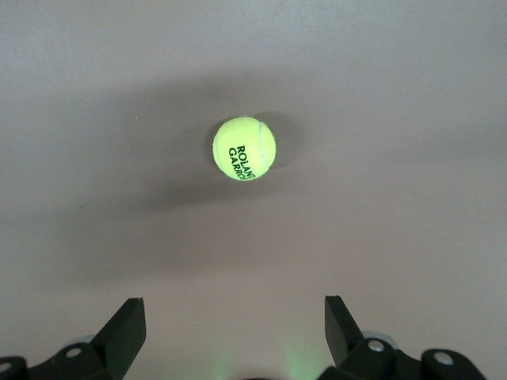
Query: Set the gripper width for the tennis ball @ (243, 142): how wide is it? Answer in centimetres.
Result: 6.6 cm
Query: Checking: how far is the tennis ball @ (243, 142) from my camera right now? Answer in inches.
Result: 12.4 in
